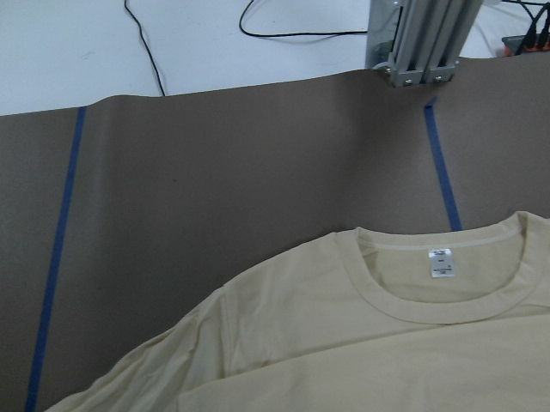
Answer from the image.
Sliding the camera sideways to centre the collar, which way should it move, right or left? Right.
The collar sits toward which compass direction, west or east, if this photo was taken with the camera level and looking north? East.
